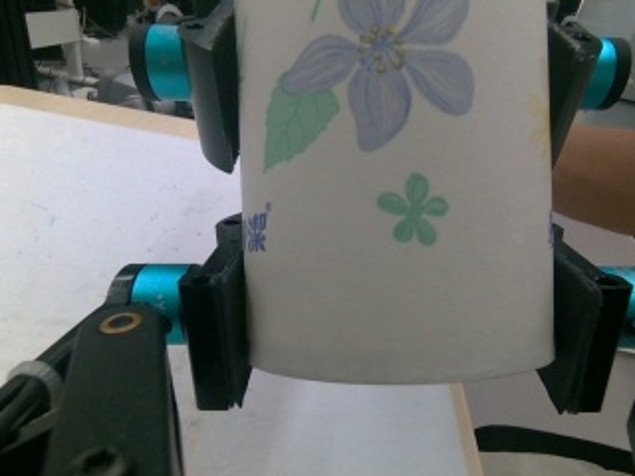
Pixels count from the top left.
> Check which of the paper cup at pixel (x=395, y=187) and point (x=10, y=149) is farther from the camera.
point (x=10, y=149)
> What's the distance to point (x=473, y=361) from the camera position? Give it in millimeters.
68 mm
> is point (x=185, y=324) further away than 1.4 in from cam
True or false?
true
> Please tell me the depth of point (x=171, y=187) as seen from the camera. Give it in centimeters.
42.1 cm
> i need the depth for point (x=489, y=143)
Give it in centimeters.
7.0 cm
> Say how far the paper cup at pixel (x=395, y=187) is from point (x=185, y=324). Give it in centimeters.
4.5 cm
